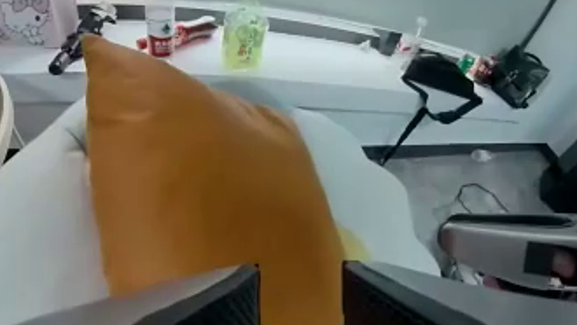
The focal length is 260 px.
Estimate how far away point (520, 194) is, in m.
1.30
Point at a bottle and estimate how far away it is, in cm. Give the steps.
Pixel: (247, 21)
Edge pixels: (223, 26), (267, 31)
Size in the image = √((267 - 223)² + (31 - 26)²) = 44 px
Actual size ≈ 10.4 cm
Depth = focal length × actual size / size in the image = 260 × 10.4 / 44 = 61.5 cm
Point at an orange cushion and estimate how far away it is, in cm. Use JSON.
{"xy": [203, 180], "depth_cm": 23.0}
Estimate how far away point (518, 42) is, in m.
1.15
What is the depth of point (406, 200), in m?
0.69
